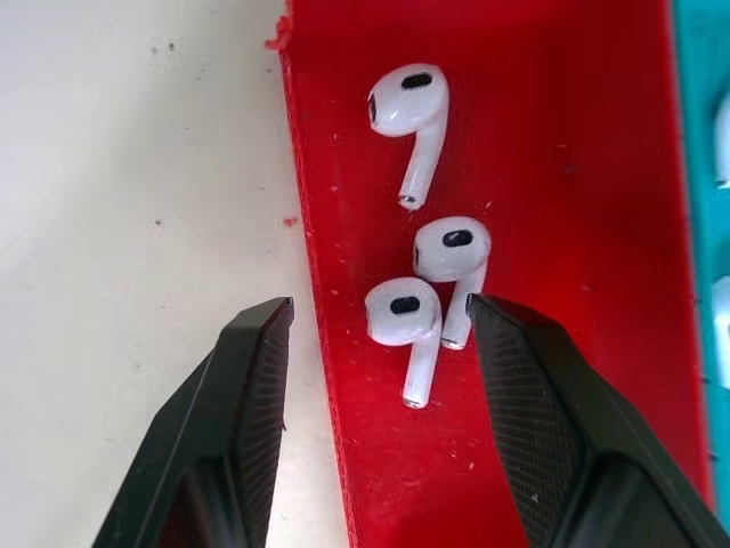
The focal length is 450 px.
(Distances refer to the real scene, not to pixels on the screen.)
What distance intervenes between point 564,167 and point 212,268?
10.0 centimetres

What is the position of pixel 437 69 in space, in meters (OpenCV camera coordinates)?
(0.020, -0.050, 0.110)

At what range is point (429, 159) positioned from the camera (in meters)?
0.115

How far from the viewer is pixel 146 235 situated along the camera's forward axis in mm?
125

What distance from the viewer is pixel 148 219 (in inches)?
4.91

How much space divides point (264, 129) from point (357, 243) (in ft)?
0.133

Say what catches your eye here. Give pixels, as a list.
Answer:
- red tray (549, 171)

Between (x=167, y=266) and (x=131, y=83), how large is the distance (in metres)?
0.051

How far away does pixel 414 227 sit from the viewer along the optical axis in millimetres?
122

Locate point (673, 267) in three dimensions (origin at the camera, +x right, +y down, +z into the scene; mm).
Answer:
(65, -1, 92)

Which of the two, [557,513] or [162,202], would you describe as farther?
[162,202]

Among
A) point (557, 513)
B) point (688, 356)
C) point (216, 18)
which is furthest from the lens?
point (216, 18)

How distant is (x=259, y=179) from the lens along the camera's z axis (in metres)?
0.124

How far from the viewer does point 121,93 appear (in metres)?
0.123

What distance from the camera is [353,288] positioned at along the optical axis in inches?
4.85

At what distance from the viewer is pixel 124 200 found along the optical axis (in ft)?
0.408

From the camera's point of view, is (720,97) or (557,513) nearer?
(557,513)

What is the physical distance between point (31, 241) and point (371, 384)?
4.01 inches
